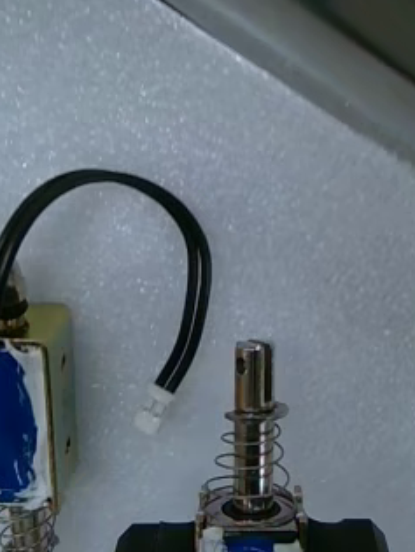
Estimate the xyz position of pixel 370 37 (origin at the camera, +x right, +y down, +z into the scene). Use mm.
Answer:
(19, -28, 77)

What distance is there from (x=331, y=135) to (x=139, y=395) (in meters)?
0.06

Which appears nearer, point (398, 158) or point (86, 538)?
point (398, 158)

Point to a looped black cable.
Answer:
(104, 177)

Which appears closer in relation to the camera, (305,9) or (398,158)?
(305,9)

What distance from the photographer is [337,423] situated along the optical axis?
4.84 inches

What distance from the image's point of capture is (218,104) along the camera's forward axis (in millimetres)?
104

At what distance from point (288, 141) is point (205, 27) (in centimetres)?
2.1

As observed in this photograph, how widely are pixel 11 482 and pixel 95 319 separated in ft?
0.09

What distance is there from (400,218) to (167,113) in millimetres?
41

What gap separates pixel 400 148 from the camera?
10.6 cm

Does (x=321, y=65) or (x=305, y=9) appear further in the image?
(x=321, y=65)

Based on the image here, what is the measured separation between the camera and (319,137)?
0.11 m

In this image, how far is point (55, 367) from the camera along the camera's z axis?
109 mm

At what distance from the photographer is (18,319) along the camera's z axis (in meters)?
0.11

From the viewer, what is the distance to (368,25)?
77 mm

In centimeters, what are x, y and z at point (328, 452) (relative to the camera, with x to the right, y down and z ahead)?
(2.2, 3.1, 12.5)

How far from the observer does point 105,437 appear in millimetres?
124
